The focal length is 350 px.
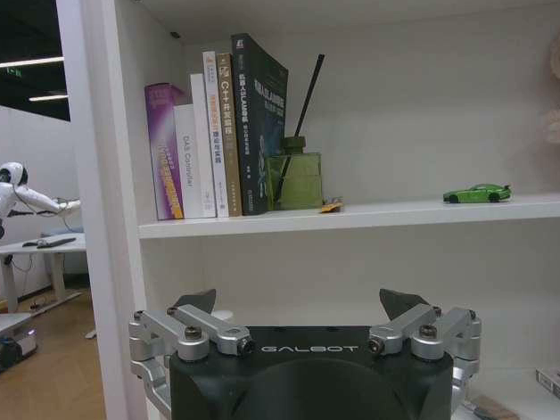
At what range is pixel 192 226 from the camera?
0.472 meters

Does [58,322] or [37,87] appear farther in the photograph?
[37,87]

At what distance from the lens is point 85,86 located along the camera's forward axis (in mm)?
722

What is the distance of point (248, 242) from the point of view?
71.2 centimetres

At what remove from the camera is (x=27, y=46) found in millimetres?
4727

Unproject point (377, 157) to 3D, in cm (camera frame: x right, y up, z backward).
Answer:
(18.6, 10.0, -66.9)

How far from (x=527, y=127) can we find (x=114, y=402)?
1.017 m

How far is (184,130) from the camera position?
0.523 m

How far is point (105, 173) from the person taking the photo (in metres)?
0.744

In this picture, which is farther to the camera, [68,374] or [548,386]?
[68,374]

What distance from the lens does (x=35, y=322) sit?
9.828 feet

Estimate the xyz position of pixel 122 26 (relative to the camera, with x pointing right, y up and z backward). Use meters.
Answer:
(-0.213, 0.249, -0.476)

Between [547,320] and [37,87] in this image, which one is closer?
[547,320]

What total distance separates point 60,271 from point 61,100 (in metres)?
3.343

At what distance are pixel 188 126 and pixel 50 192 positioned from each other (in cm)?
410.5

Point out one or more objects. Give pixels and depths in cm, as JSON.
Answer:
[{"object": "tiny green toy car", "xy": [475, 193], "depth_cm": 46.8}, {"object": "green diffuser bottle", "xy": [294, 175], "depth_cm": 56.5}]

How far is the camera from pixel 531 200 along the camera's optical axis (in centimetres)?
47.4

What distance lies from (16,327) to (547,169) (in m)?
2.953
